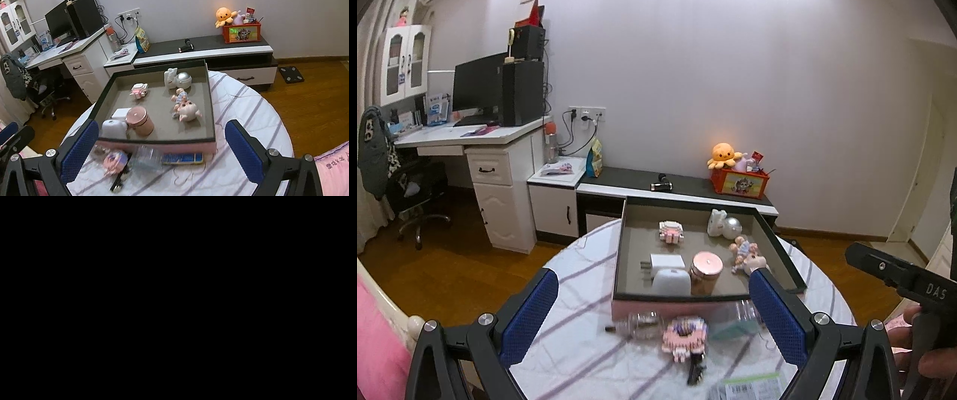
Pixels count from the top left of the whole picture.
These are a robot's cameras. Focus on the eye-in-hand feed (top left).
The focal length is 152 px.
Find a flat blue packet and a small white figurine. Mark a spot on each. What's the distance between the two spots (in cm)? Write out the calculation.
Flat blue packet: at (183, 157), depth ≈ 23.9 cm
Small white figurine: at (183, 79), depth ≈ 36.8 cm
Difference across the image ≈ 13.7 cm
Depth difference = 36.8 - 23.9 = 12.9 cm
Total distance = sqrt(difference across the image^2 + depth difference^2) = sqrt(13.7^2 + 12.9^2) = 18.8 cm
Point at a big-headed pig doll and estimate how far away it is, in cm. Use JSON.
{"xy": [186, 108], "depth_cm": 29.4}
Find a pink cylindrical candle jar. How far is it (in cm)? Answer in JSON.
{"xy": [139, 121], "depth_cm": 27.9}
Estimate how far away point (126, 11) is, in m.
1.346
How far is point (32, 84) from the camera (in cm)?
131.4
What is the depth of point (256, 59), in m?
1.021
